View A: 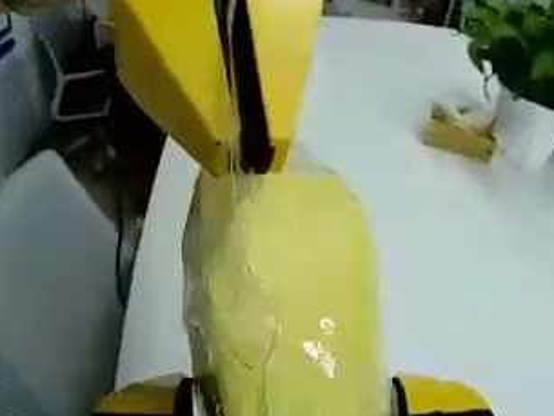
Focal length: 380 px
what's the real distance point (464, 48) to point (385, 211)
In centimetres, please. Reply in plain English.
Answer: approx 121.8cm
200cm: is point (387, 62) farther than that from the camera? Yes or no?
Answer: No.
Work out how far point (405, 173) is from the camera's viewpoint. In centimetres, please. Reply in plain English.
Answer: Depth: 58.0cm.
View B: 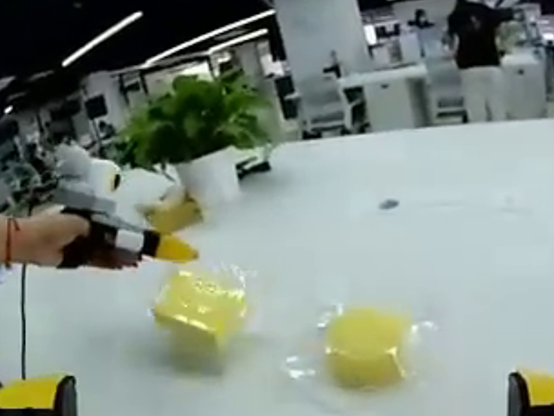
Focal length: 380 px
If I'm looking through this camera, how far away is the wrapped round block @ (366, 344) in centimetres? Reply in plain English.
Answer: The wrapped round block @ (366, 344) sits about 31.8cm away.
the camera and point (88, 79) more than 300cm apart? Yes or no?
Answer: Yes.
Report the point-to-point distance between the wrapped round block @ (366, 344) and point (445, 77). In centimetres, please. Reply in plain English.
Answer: The distance is about 314.4cm.
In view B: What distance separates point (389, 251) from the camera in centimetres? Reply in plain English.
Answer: Roughly 52.7cm.
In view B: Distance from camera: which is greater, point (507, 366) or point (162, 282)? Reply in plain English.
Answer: Point (162, 282), by depth.
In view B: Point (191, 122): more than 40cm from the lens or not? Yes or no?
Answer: Yes.
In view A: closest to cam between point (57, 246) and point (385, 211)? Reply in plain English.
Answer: Point (57, 246) is closer.
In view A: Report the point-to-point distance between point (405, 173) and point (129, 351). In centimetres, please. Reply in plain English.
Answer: approx 46.6cm
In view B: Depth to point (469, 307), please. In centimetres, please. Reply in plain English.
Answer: Around 36.6cm.
